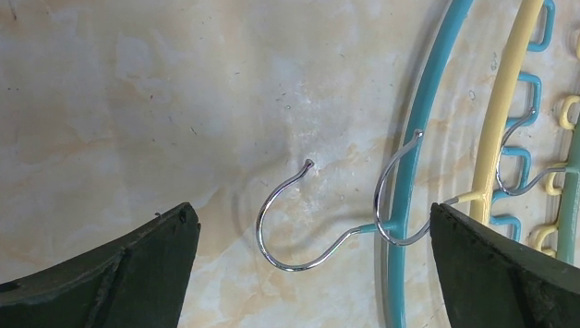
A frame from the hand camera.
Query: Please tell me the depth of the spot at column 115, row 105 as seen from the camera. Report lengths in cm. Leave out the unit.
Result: 16.4
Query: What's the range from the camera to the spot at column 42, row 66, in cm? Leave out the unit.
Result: 15.2
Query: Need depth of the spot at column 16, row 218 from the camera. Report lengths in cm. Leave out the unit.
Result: 15.8
